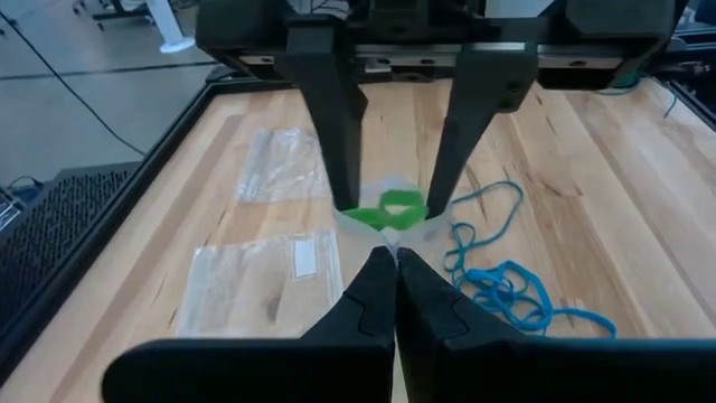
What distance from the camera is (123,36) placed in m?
3.48

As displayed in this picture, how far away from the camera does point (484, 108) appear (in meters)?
0.14

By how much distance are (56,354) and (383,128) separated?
0.44 m

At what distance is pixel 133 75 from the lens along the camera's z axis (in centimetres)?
273.7

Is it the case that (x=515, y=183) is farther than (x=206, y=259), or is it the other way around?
(x=515, y=183)

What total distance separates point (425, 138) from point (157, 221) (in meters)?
0.36

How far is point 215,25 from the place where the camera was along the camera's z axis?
155 mm

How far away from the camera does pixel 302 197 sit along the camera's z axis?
43.7cm

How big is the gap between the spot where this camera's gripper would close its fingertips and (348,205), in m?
0.06

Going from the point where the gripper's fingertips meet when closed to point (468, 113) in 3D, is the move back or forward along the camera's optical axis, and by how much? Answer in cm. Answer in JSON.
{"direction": "forward", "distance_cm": 3.3}

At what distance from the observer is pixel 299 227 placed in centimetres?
40.2

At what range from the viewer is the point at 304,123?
558 mm

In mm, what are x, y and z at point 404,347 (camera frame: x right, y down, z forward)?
(10, 34, 85)

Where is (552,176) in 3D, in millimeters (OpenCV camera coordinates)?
(220, -33, 415)

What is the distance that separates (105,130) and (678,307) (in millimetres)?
2635

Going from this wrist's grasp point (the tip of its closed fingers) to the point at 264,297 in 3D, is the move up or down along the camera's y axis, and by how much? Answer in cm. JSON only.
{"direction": "down", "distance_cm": 6.8}

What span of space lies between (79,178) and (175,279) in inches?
24.31

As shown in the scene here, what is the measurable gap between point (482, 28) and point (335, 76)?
2.40 inches

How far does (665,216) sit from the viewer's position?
355mm

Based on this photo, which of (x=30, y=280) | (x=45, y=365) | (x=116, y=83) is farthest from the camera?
(x=116, y=83)

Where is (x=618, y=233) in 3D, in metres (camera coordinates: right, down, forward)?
(0.249, 0.027, 0.347)

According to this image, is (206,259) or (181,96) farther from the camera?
(181,96)

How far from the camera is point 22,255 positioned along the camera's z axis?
2.085 ft

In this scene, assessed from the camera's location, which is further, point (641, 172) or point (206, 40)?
point (641, 172)

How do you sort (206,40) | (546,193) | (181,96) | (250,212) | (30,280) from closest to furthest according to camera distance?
1. (206,40)
2. (546,193)
3. (250,212)
4. (30,280)
5. (181,96)

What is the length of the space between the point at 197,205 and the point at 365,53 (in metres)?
0.36

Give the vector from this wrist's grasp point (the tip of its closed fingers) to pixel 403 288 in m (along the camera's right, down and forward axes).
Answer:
(0.000, 0.000, -0.027)
